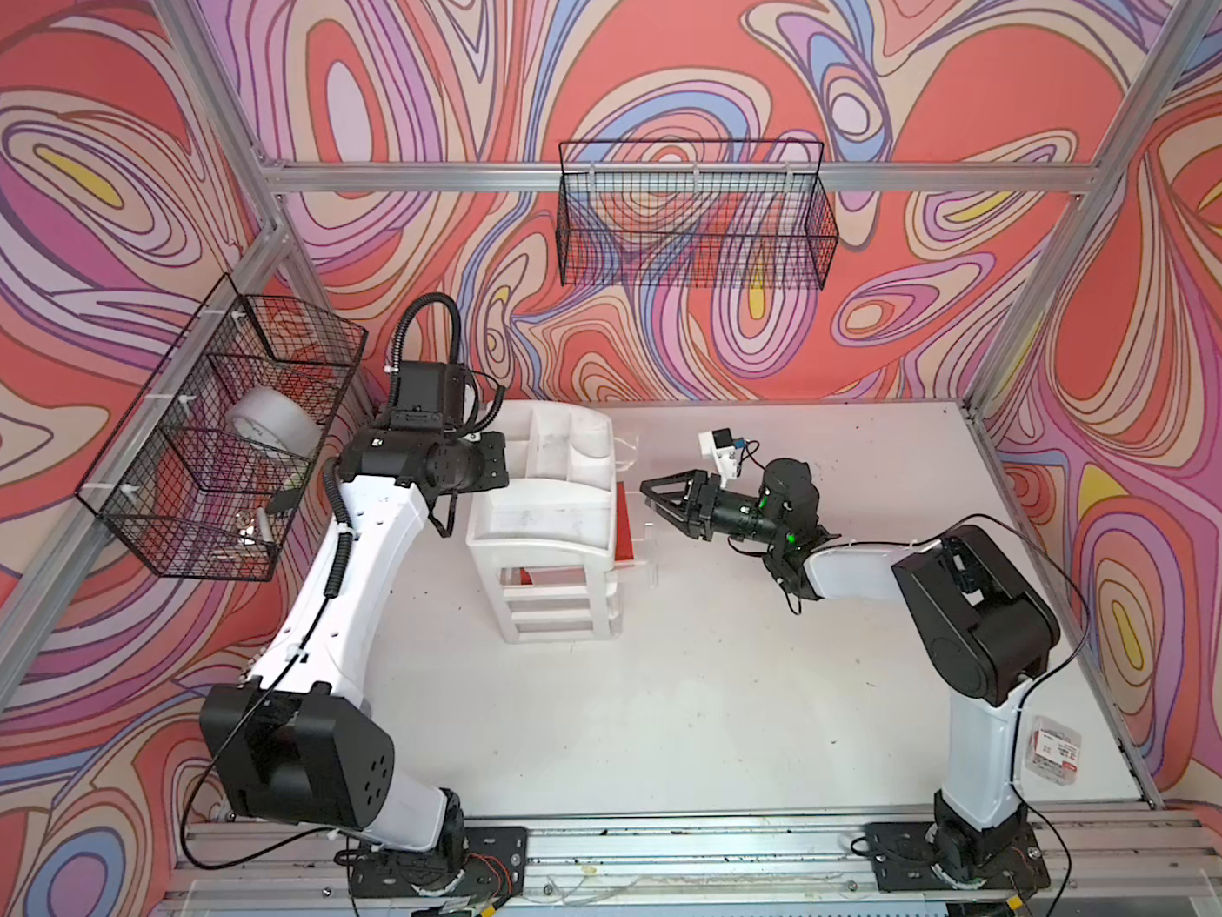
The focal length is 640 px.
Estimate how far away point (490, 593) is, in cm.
81.9
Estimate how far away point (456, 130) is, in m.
0.887
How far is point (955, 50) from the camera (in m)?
0.816
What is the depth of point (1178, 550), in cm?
79.3
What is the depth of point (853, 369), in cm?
121.6
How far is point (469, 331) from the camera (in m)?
1.142
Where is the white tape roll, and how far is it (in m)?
(270, 419), 0.749 m
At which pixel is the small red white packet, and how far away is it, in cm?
(1054, 748), 81.1 cm
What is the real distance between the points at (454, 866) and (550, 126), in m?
0.926
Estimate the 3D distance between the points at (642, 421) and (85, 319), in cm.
83.1
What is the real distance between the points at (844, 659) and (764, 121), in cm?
76.6
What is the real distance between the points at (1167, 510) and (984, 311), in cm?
45.8
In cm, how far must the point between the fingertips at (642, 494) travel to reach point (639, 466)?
9.2
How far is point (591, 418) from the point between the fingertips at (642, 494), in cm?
12.9
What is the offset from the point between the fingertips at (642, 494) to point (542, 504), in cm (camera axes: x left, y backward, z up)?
13.1, 3.2, -1.1
